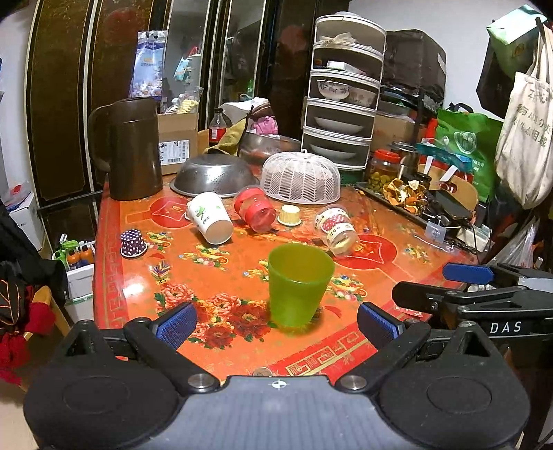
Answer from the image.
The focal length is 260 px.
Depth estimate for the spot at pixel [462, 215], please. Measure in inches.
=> 21.4 in.
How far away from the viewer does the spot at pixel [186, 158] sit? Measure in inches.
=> 30.1 in.
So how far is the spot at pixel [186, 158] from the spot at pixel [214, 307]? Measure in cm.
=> 60.6 cm.
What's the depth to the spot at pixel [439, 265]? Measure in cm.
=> 46.1 cm.
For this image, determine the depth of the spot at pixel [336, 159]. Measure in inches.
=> 31.8 in.
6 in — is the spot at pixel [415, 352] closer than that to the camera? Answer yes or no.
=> Yes.
